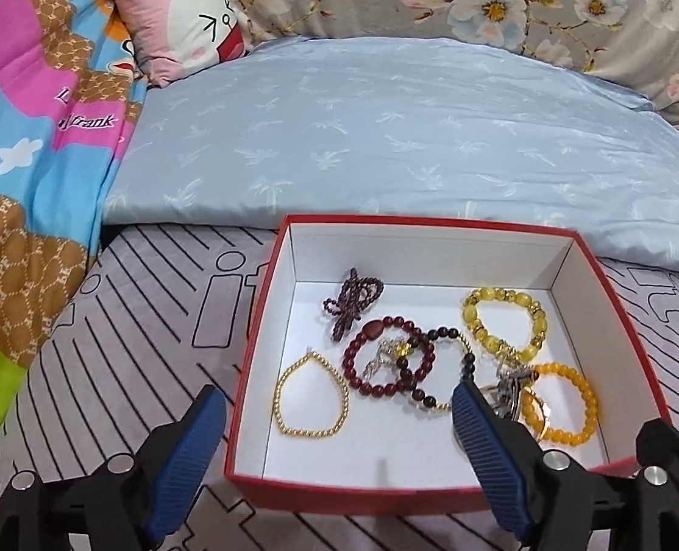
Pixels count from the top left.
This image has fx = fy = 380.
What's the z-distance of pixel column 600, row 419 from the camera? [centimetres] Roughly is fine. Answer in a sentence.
Pixel column 600, row 419 sits 20 cm from the camera.
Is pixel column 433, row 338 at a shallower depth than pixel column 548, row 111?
Yes.
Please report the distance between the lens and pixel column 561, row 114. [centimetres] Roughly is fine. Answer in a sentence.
The camera sees pixel column 561, row 114 at a depth of 59 cm.
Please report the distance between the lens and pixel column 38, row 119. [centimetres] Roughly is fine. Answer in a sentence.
The distance from the camera to pixel column 38, row 119 is 33 cm.
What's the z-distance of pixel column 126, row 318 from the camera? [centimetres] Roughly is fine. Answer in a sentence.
The depth of pixel column 126, row 318 is 27 cm.
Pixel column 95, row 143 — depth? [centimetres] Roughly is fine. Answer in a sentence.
The distance from the camera to pixel column 95, row 143 is 38 cm.
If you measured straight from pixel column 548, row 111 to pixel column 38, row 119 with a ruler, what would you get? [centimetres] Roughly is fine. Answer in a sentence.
The vector from pixel column 548, row 111 to pixel column 38, row 119 has a length of 83 cm.
